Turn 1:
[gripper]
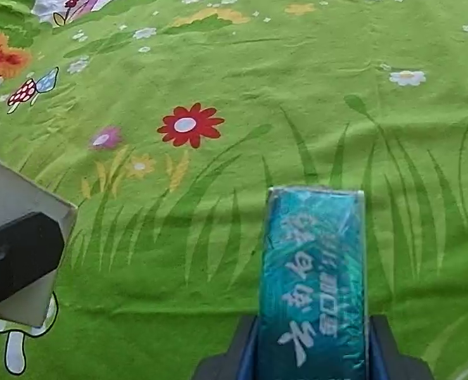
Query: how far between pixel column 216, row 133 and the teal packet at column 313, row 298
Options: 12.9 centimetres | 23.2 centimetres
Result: 12.9 centimetres
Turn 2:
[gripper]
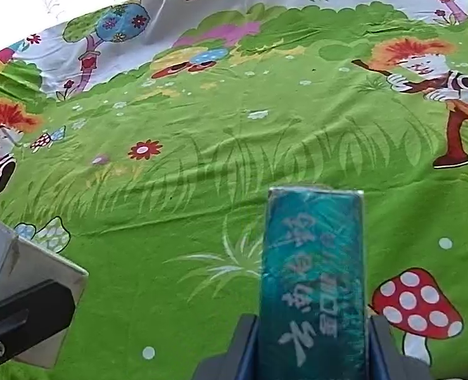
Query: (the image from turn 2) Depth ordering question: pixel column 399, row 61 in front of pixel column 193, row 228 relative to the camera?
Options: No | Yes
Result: No
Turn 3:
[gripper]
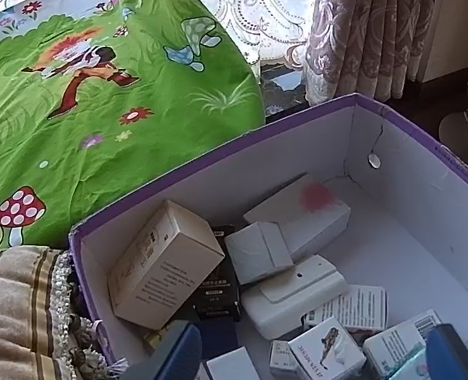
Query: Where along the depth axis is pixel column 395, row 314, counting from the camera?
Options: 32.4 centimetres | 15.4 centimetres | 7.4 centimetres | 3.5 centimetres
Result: 32.4 centimetres
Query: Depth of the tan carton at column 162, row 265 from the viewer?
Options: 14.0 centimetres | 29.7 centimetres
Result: 29.7 centimetres
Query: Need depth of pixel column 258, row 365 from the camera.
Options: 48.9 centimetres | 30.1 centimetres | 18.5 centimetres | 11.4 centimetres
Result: 30.1 centimetres
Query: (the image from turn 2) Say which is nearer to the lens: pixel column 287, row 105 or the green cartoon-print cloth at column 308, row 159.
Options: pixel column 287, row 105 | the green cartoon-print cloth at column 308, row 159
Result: the green cartoon-print cloth at column 308, row 159
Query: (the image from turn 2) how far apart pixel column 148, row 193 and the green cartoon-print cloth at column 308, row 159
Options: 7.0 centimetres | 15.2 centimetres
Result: 15.2 centimetres
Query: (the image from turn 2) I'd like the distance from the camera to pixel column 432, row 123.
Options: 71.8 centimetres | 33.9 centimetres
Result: 33.9 centimetres
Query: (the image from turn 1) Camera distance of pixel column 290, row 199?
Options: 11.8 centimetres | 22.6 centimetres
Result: 11.8 centimetres
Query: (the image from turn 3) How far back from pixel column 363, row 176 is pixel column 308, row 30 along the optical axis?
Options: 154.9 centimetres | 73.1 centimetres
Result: 73.1 centimetres
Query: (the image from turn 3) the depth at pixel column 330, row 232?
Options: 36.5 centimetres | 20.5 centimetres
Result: 36.5 centimetres
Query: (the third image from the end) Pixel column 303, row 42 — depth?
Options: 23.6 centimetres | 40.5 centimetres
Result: 23.6 centimetres
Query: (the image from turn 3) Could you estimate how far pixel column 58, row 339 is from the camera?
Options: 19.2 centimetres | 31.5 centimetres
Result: 19.2 centimetres
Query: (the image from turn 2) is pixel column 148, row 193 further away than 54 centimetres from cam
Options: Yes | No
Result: No
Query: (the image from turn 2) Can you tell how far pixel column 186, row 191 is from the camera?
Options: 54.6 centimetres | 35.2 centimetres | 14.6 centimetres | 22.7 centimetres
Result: 35.2 centimetres
